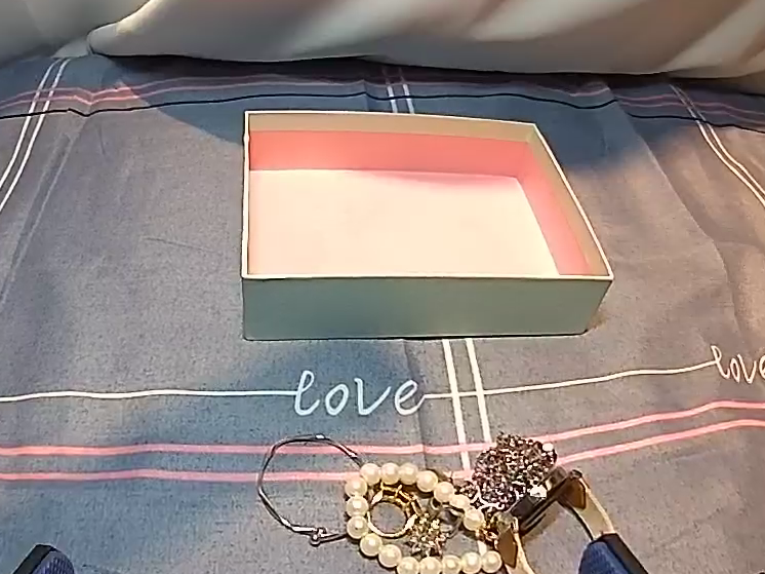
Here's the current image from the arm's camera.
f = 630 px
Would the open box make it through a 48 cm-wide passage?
Yep.
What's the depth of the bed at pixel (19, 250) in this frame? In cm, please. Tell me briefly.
37.0 cm or so.
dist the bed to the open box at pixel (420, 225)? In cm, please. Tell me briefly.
Roughly 26.2 cm in a straight line.
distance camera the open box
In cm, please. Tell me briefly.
It's about 39.6 cm away.
